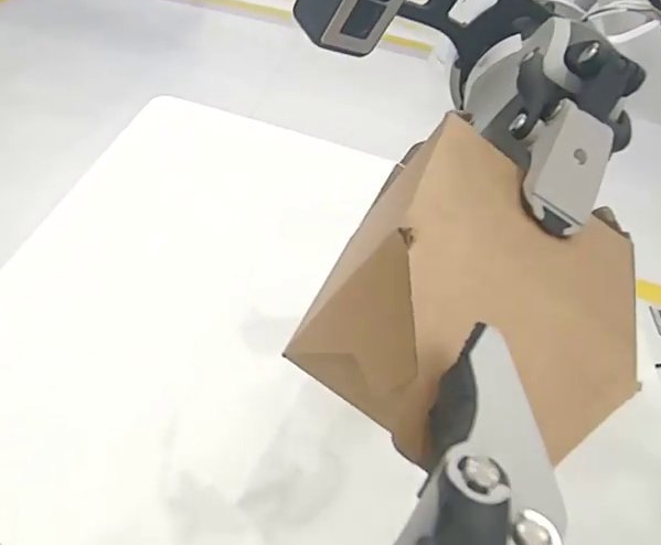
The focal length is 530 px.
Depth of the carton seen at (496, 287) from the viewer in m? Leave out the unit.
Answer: 0.161
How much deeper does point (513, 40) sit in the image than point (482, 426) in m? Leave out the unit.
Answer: 0.175
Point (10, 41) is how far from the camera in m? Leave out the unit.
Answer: 2.003
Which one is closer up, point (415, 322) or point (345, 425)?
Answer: point (415, 322)
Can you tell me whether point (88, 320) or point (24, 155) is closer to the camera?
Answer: point (88, 320)
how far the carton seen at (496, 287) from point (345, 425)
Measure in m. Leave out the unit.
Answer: 0.263
